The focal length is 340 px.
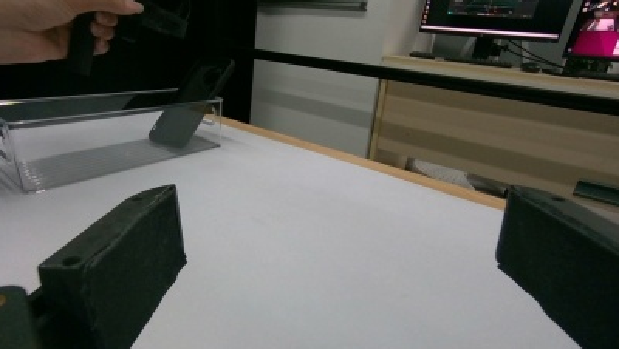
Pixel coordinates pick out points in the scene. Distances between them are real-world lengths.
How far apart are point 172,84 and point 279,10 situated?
0.68 metres

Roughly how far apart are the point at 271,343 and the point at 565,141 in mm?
1390

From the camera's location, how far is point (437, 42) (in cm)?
203.6

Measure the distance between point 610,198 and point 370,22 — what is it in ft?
3.65

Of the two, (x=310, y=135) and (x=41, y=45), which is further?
(x=310, y=135)

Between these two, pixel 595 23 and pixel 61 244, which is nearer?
pixel 61 244

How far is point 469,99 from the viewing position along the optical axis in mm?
1337

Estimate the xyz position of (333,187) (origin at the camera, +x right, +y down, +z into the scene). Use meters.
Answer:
(0.030, 0.016, 0.417)

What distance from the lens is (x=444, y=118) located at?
1.42 m

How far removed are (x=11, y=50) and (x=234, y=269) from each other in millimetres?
335

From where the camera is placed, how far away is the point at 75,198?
0.33 meters

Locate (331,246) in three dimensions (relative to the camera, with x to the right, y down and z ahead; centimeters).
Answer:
(2.0, 6.4, 29.9)

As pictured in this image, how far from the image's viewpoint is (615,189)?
1.16 metres

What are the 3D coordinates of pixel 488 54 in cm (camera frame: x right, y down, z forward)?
(90.6, -60.8, 169.7)

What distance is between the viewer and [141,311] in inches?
2.89

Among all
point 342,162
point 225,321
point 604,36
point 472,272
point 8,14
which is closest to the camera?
point 225,321

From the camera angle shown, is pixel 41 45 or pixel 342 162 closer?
pixel 41 45

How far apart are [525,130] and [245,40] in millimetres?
1215

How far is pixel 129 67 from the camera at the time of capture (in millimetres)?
1172

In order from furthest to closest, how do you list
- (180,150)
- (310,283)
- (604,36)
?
1. (604,36)
2. (180,150)
3. (310,283)

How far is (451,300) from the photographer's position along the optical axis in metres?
0.25

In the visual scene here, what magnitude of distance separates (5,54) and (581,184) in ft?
5.14

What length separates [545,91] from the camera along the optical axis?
931mm
